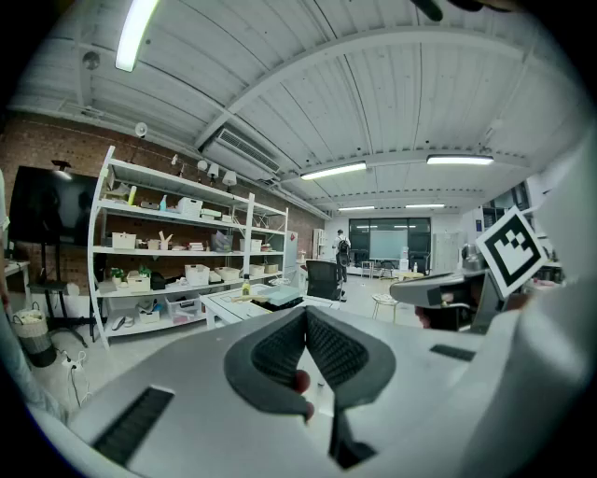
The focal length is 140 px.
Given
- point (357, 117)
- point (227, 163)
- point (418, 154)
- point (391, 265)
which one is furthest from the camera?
point (391, 265)

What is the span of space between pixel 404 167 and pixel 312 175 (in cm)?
205.5

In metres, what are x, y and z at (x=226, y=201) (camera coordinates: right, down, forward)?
(-1.254, -0.640, 2.184)

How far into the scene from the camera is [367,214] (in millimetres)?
5733

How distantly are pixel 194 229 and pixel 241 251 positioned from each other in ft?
2.959

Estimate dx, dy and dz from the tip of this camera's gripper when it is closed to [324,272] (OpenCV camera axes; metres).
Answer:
(0.361, 0.461, 2.005)

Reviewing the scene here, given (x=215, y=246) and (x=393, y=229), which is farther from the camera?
(x=393, y=229)

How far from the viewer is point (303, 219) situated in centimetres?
506.2

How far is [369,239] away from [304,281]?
349.5 centimetres

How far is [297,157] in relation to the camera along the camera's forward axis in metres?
2.630

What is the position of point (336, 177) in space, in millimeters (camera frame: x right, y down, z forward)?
(913, -1545, 3336)

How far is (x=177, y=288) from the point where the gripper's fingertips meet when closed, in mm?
1949

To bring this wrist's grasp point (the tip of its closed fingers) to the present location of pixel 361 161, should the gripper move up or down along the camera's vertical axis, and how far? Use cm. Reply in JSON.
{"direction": "up", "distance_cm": 130.9}

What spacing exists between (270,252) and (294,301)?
2.072 meters

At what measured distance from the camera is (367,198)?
4015 mm

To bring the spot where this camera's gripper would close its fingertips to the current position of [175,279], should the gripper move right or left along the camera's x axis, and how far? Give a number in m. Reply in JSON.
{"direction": "left", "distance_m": 1.679}

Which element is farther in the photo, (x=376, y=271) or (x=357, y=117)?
(x=376, y=271)

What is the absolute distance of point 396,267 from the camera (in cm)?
502.9

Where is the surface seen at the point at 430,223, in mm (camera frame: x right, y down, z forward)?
(5319, -624, 4516)

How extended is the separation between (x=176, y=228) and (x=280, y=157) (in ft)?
7.558

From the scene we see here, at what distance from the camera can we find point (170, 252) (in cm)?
128.2

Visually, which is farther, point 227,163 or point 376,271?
point 376,271

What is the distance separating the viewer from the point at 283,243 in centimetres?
317.2

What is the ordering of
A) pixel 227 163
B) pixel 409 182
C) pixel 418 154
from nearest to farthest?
pixel 418 154
pixel 227 163
pixel 409 182

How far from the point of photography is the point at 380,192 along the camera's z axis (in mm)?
3831

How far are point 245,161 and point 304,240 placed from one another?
344.5 centimetres

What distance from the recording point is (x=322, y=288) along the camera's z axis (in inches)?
84.32
